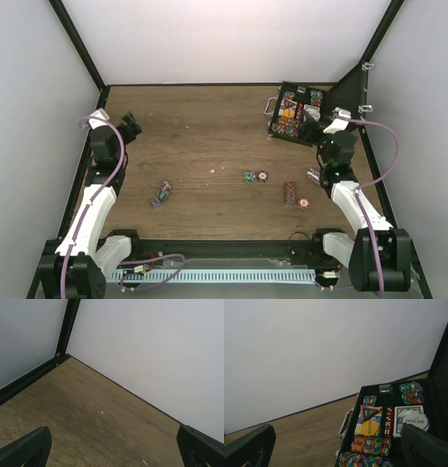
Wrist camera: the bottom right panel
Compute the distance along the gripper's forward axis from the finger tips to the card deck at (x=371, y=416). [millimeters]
Something like 228mm.
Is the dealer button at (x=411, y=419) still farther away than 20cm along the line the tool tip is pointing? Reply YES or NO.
NO.
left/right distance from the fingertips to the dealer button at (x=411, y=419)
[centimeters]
Estimate: 16.6cm right.
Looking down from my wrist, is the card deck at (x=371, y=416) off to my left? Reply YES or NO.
NO.
